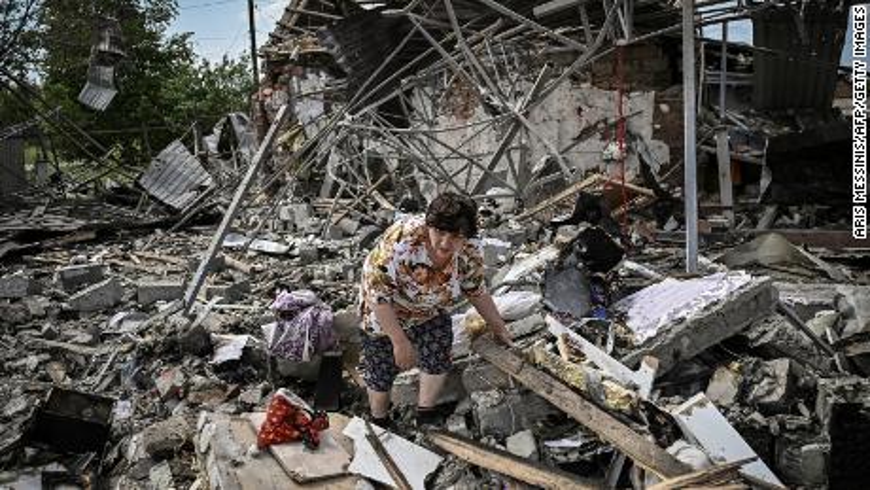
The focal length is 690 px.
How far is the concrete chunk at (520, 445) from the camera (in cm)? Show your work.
Edge pixels: (505, 444), (537, 444)
Actual size ≈ 16.4 cm
Size in pixels = 537 - 505 = 32 px
Depth = focal length × actual size / size in pixels = 690 × 16.4 / 32 = 353.6 cm
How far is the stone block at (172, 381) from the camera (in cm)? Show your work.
Edge pixels: (154, 382), (186, 382)
Actual size ≈ 22.6 cm
Size in pixels = 186 - 154 = 32 px
Depth = focal length × actual size / size in pixels = 690 × 22.6 / 32 = 487.3 cm
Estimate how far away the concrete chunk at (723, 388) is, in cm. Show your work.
Edge pixels: (730, 368), (716, 404)
Actual size ≈ 22.1 cm
Size in pixels = √((730 - 716)² + (404 - 368)²) = 39 px
Depth = focal length × actual size / size in pixels = 690 × 22.1 / 39 = 391.0 cm
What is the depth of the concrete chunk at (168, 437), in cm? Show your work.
Edge pixels: (142, 435), (192, 435)
Actual size ≈ 29.3 cm
Size in pixels = 192 - 142 = 50 px
Depth = focal length × actual size / size in pixels = 690 × 29.3 / 50 = 404.3 cm
